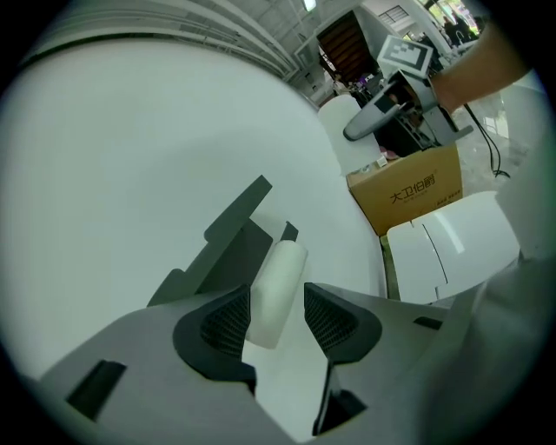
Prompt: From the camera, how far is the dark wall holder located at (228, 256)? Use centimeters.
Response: about 17.6cm

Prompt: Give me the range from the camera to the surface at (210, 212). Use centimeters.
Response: about 18.6cm

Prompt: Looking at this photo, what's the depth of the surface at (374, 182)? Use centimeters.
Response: about 75.6cm

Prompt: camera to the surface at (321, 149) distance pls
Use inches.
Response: about 33.4in

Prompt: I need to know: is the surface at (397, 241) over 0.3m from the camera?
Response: yes

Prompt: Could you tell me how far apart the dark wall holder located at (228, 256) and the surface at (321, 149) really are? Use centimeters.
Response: about 95.4cm

